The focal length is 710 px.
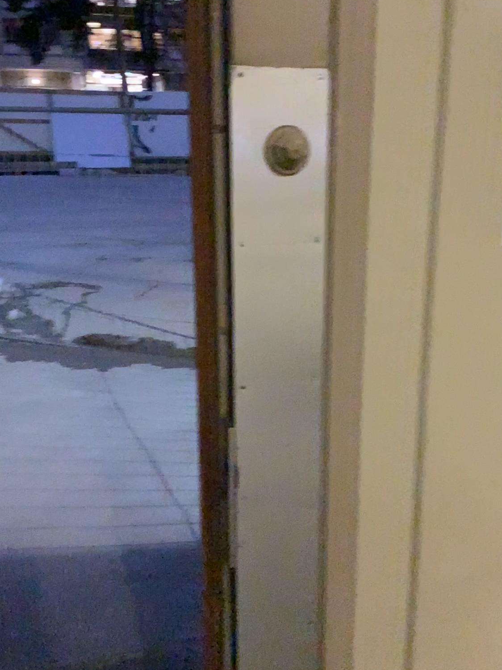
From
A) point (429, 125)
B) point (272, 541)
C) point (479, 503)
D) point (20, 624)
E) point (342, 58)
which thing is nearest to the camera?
point (342, 58)

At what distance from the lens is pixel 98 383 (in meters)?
4.63

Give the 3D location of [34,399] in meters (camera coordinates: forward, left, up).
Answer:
(4.37, 1.31, -0.39)

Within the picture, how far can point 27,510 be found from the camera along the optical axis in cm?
303

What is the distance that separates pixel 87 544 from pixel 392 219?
85.2 inches

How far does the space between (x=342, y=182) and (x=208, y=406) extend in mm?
362

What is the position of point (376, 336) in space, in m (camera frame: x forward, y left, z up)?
(1.03, -0.18, 0.00)

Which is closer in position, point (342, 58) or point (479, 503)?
point (342, 58)

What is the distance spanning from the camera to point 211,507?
1.03m

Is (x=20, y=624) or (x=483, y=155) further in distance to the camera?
(x=20, y=624)

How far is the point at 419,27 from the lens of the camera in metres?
0.92

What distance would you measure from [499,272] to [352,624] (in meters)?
0.60

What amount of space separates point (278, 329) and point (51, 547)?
2.09 m

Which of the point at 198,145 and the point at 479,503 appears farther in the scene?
the point at 479,503

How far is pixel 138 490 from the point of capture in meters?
3.17

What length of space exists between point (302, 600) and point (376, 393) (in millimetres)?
345

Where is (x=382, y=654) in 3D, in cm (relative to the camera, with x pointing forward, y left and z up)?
(118, -22, -53)

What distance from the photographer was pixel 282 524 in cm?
106

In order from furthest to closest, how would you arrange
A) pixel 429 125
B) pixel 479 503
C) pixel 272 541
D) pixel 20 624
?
pixel 20 624
pixel 479 503
pixel 272 541
pixel 429 125

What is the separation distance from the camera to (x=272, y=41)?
855 mm

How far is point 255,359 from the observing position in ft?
3.18

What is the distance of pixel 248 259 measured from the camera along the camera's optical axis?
36.7 inches

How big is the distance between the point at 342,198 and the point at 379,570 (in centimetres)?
60
